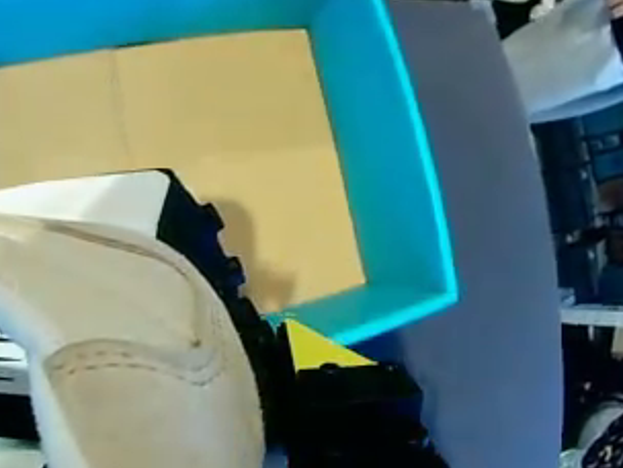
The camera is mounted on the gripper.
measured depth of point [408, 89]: 0.316 m.
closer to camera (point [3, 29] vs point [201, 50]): Point [3, 29].
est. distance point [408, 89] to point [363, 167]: 0.102 m.
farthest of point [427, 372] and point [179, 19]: Point [427, 372].
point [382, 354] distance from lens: 0.455 m.
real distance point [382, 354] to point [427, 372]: 0.069 m.
